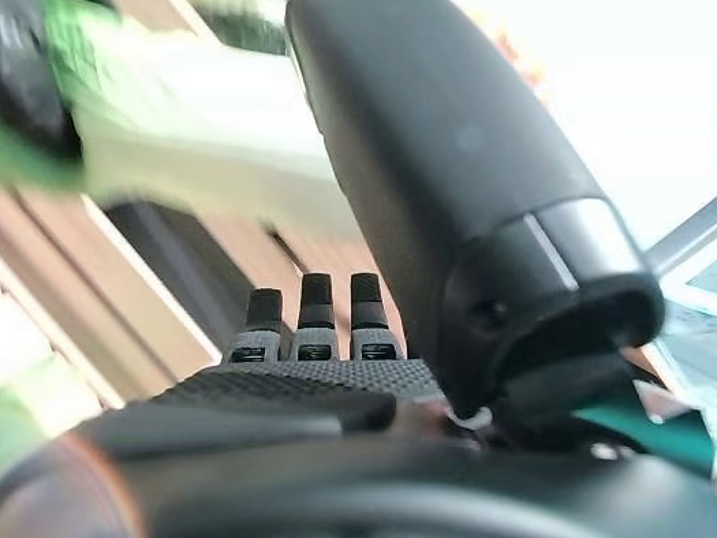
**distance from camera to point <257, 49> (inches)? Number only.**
12.8

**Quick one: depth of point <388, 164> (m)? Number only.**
0.064

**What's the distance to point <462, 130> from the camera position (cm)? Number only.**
6.1

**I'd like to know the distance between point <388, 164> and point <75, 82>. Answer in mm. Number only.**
199

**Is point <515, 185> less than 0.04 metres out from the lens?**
nope

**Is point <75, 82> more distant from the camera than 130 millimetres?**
yep

